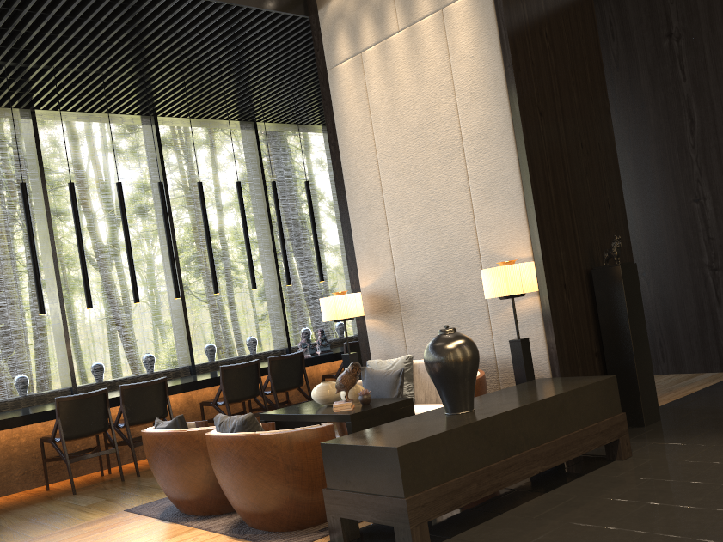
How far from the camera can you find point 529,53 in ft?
18.7

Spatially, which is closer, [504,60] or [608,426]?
[608,426]

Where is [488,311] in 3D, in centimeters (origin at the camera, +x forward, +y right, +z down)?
(591, 99, 31)

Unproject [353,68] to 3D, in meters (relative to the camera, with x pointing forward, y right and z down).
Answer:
(6.81, -0.07, -1.79)

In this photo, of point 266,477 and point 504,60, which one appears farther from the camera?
point 504,60

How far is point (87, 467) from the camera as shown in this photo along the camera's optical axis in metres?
7.19

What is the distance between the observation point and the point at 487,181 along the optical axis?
229 inches

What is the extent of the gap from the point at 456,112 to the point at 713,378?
3.72 meters

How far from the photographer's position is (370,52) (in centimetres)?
664

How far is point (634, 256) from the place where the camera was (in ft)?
26.9

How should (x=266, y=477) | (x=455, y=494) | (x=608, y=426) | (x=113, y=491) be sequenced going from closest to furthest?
(x=455, y=494) → (x=266, y=477) → (x=608, y=426) → (x=113, y=491)

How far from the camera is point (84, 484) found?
6642 mm

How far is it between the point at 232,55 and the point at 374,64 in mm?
1941

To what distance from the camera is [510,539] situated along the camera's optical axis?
3501 millimetres

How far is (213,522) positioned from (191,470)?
353 mm

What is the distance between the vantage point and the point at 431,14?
6.10 m

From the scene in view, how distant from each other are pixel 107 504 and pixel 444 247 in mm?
3284

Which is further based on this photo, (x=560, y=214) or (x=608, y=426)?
(x=560, y=214)

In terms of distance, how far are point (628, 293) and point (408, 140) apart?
7.04 ft

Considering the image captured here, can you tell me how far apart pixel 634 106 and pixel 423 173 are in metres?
3.10

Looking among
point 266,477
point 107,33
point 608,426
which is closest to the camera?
point 266,477

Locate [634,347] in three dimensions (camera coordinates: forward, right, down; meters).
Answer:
(5.59, 2.00, 0.56)

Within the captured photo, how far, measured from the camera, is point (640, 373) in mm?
5590
